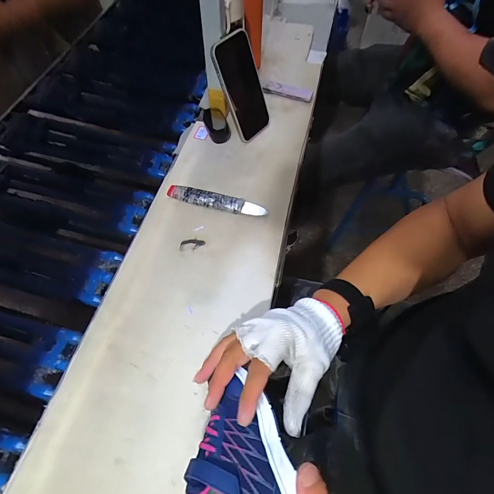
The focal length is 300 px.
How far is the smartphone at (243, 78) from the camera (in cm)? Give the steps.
Edges: (225, 35), (258, 133)
Actual span parallel to the image plane ~ 18.1 cm
Apparent span = sqrt((258 - 225)**2 + (133 - 35)**2) = 103 px
Distance = focal length * actual span / apparent span = 300 * 18.1 / 103 = 52.7 cm
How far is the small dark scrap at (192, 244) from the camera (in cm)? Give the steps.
Edges: (179, 245), (205, 243)
Actual span parallel to the image plane ~ 4.0 cm
Apparent span = sqrt((205 - 179)**2 + (245 - 243)**2) = 26 px
Distance = focal length * actual span / apparent span = 300 * 4.0 / 26 = 46.2 cm
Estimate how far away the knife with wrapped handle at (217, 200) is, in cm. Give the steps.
Edges: (167, 191), (268, 213)
Actual span parallel to the image plane ~ 16.9 cm
Apparent span = sqrt((268 - 167)**2 + (213 - 191)**2) = 103 px
Distance = focal length * actual span / apparent span = 300 * 16.9 / 103 = 49.2 cm
